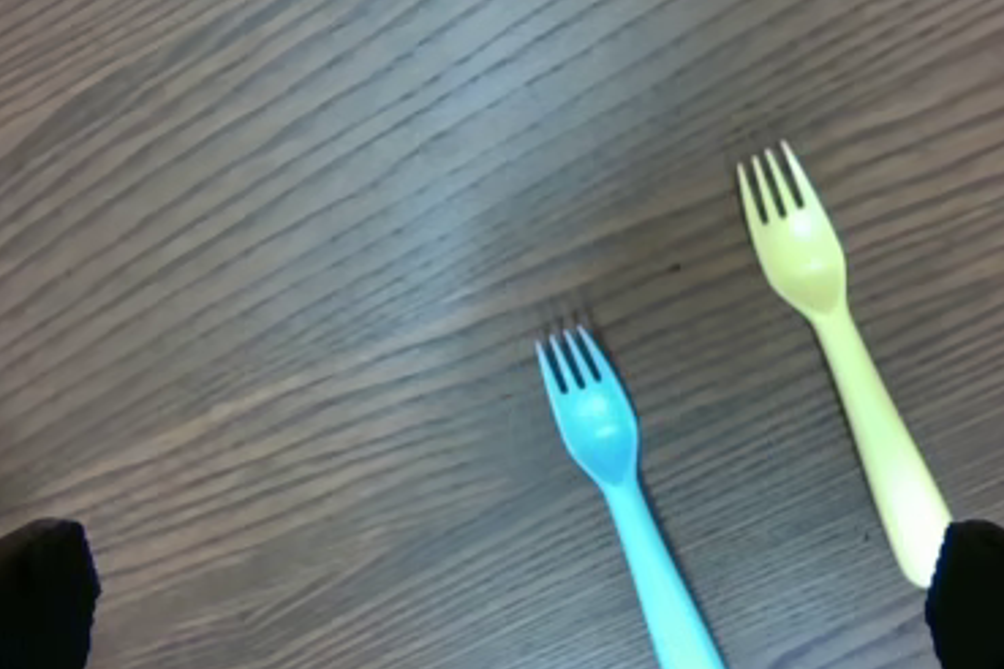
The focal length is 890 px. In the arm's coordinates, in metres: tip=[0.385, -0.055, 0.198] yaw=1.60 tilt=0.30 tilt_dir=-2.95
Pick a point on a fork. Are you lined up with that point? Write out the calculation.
Fork: pixel (589, 398)
Going straight down, the gripper lands at: (532, 273)
Error right in the image ~ 0.020 m
Error up in the image ~ -0.041 m
Image right, in the arm's axes = (cos(yaw), sin(yaw)) = (cos(1.60), sin(1.60)) = (-0.029, 1.000)
Image up, in the arm's axes = (-sin(yaw), cos(yaw)) = (-1.000, -0.029)
Move = error right * image right + error up * image up = 0.020 * (-0.029, 1.000) + (-0.041) * (-1.000, -0.029) = (0.040, 0.021) m
New position = tip + move = (0.385, -0.055) + (0.040, 0.021) = (0.425, -0.034) m
Distance to move = sqrt(0.040**2 + 0.021**2) = 0.045 m
Lined up (within 0.02 m)? 0.045 >= 0.02, so no
